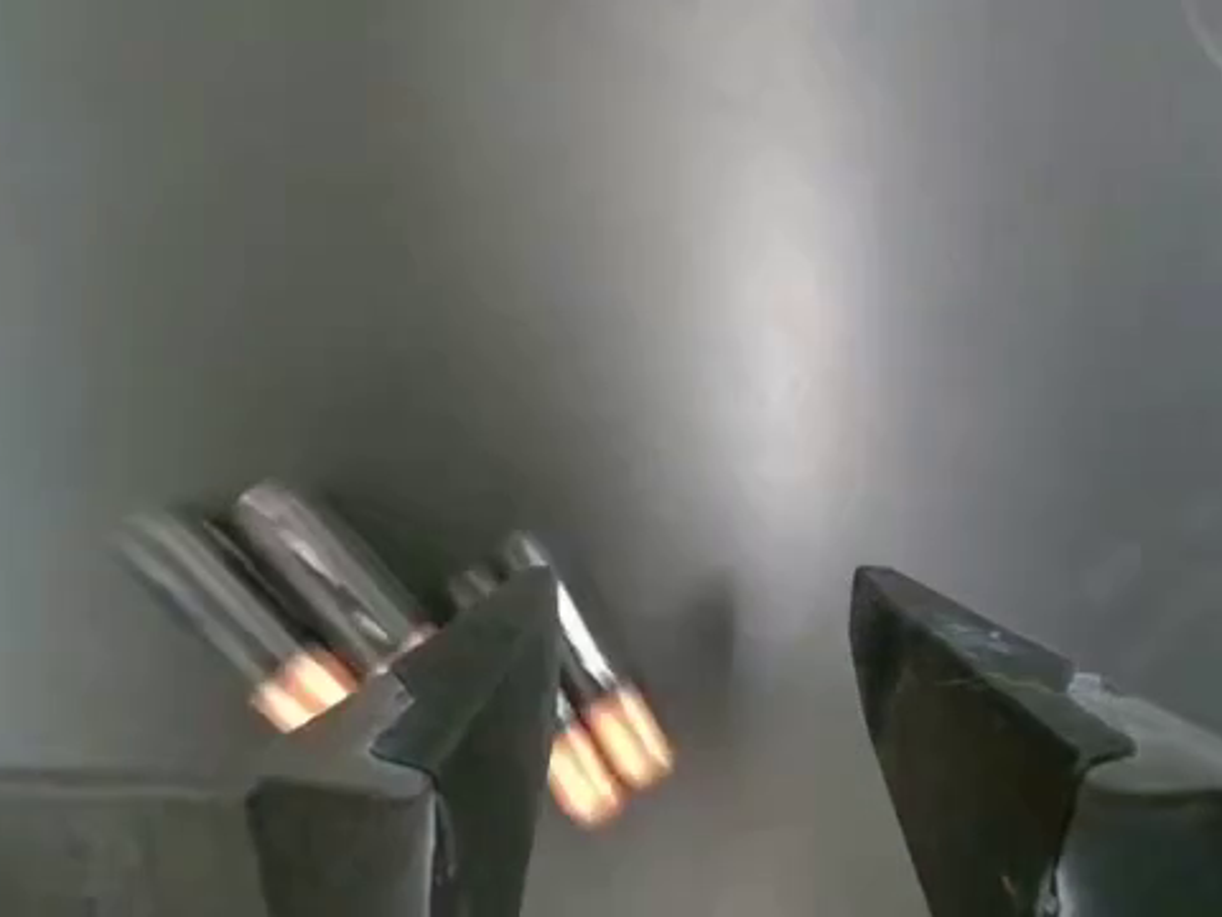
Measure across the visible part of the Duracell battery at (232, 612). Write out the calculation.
Actual span ≈ 1.2 cm
Edge pixels: (204, 638), (261, 587)
Apparent span = √((261 − 204)² + (638 − 587)²) = 76 px
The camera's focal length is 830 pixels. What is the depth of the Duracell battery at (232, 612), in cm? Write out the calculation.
Distance = focal length × actual span / apparent span = 830 × 1.2 / 76 = 13.1 cm
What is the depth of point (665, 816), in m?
0.149
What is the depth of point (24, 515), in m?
0.144
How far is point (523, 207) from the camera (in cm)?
15.3
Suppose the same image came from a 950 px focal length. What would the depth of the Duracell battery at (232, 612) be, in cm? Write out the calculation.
Distance = focal length × actual span / apparent span = 950 × 1.2 / 76 = 15.0 cm
